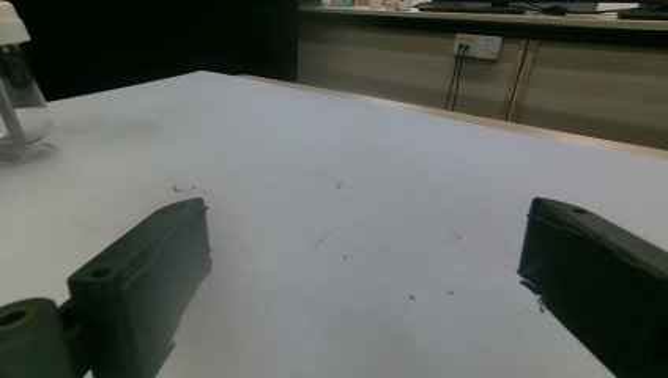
What's the depth to the spot at pixel x=37, y=251?
Maybe 0.209 metres.
Estimate depth: the spot at pixel x=153, y=123.
Around 0.410 metres.
Give the depth of the spot at pixel x=574, y=126 relative to the camera.
Around 1.290 metres.
which one is more distant the spot at pixel x=478, y=21 or the spot at pixel x=504, y=229
I'd go with the spot at pixel x=478, y=21.
Compare the spot at pixel x=626, y=48 with the spot at pixel x=312, y=142: which one is closer to the camera?
The spot at pixel x=312, y=142, by the look of it.
